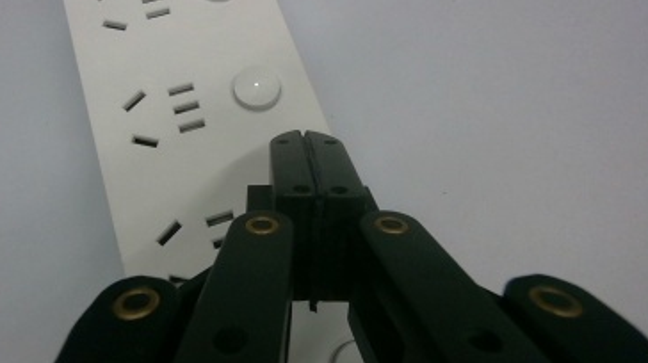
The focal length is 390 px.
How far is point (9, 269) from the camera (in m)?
0.129
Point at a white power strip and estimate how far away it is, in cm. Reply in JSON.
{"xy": [196, 84], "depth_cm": 11.9}
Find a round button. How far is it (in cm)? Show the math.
Position in the image: (255, 82)
Endpoints: (234, 88), (280, 88)
Size in pixels = 280 − 234 = 46 px
Actual size ≈ 1.4 cm
Depth = focal length × actual size / size in pixels = 390 × 1.4 / 46 = 11.9 cm
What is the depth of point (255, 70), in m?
0.120
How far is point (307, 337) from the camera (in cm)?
9.4
